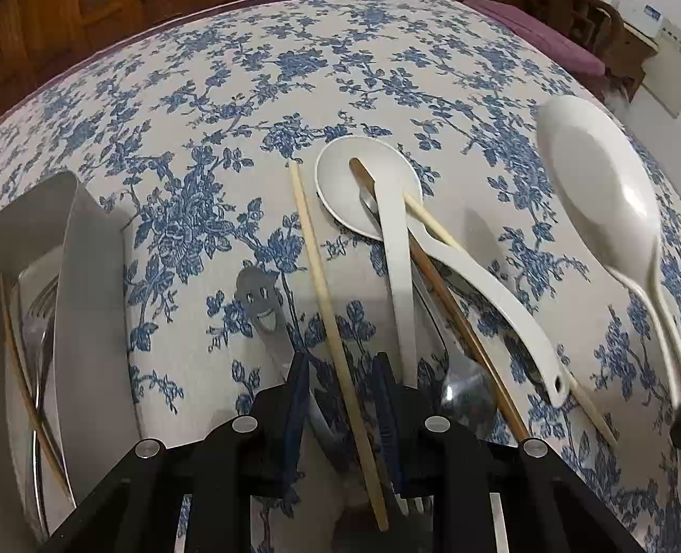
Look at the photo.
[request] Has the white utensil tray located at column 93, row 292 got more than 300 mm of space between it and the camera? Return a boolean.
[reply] false
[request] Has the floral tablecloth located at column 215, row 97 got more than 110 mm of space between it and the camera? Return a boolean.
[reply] true
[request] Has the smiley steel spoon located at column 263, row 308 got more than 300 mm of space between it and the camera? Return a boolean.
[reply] false
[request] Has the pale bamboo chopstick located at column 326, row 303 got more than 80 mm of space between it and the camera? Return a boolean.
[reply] true
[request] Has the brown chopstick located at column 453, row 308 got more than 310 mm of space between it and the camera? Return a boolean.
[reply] false
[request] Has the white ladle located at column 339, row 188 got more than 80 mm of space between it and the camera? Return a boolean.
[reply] true
